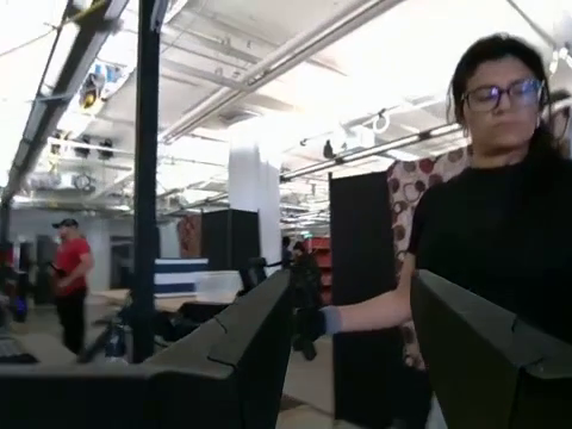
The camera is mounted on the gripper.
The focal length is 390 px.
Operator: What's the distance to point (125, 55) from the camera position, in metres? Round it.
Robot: About 3.62 m.
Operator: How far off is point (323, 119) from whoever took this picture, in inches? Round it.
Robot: Maybe 207 in.
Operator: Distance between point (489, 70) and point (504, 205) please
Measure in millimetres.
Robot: Around 263 mm, point to point.
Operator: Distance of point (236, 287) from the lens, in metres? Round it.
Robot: Maybe 2.22 m.
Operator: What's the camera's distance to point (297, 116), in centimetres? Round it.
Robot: Depth: 517 cm.
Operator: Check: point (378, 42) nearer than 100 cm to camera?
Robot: No.
